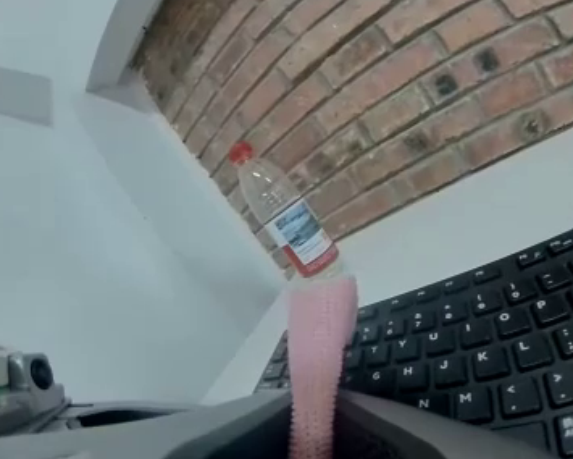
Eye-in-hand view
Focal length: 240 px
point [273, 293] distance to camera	60.7 centimetres
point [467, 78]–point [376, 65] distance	14.4 centimetres
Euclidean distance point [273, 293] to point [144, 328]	31.2 centimetres
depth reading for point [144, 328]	40.5 centimetres
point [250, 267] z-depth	59.8 centimetres
